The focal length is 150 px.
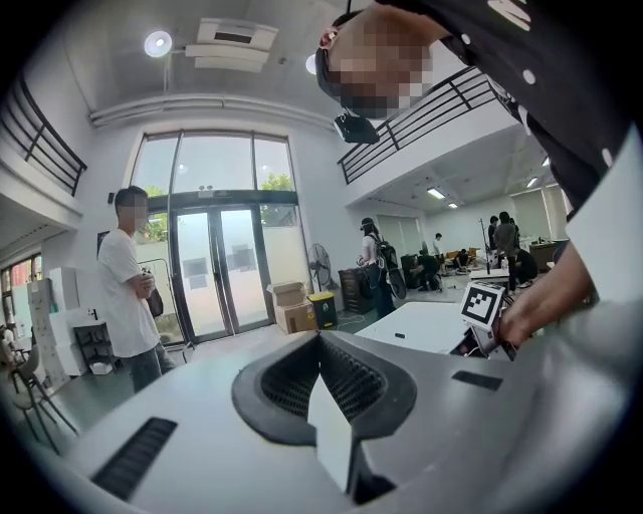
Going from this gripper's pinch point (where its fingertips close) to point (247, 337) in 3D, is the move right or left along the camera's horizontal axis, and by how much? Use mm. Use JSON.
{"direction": "left", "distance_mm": 1167}

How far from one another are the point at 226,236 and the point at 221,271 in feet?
2.049

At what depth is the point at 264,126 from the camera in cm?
273.1

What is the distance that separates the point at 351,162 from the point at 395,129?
1.297 metres

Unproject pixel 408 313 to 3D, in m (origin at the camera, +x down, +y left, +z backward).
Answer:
(0.301, -0.481, -0.714)

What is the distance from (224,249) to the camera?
7.887 feet

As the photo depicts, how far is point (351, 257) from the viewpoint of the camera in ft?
11.349

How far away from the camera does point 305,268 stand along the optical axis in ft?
10.398

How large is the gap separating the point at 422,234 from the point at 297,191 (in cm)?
525.2

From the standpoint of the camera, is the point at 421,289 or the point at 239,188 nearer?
the point at 239,188

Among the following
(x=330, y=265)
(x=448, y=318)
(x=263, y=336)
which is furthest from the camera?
(x=330, y=265)

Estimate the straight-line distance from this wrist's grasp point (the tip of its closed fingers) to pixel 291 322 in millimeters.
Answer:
2175

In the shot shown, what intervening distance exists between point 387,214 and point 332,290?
3.153 m

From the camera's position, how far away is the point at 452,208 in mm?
4385

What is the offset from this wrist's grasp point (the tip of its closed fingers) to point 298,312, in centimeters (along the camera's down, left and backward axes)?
(75.5, 28.8, -202.0)

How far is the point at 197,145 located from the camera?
216.6 cm

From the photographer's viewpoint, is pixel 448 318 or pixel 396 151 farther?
pixel 396 151

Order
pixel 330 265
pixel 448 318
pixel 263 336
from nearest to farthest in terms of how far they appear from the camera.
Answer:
pixel 448 318 → pixel 263 336 → pixel 330 265

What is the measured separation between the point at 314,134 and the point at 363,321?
453.6 cm

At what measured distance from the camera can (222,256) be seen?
2.375 meters

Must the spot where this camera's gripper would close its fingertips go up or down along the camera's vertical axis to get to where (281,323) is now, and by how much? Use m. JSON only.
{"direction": "down", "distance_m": 1.009}

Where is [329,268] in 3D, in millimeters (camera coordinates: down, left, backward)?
(217, -213, -2939)

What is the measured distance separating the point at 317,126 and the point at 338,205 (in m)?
2.302

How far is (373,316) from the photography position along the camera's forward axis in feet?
8.179

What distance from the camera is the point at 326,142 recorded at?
11.471 ft

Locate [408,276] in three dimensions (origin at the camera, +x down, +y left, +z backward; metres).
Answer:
(0.571, -2.684, -4.110)
